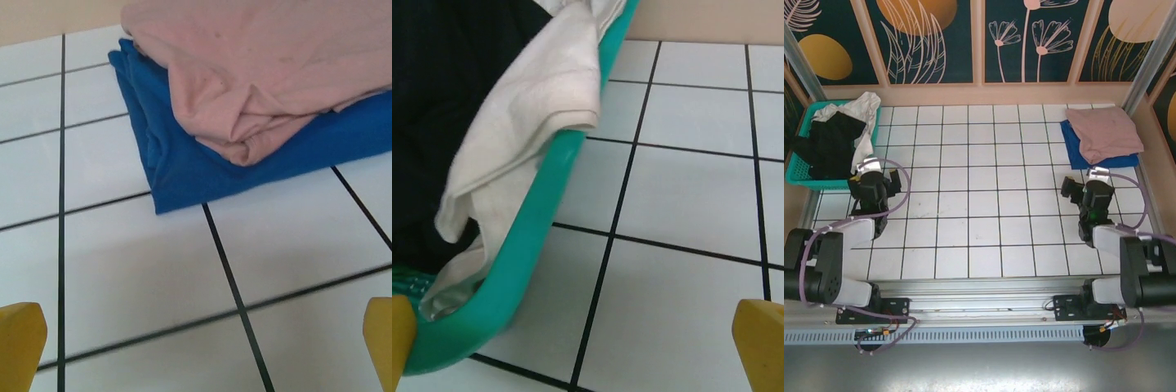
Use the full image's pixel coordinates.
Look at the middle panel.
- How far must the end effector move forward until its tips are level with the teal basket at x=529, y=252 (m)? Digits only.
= 0.021
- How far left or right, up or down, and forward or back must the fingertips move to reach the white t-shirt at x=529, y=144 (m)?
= left 0.019, up 0.029, forward 0.070
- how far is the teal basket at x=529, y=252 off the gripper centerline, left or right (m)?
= left 0.014
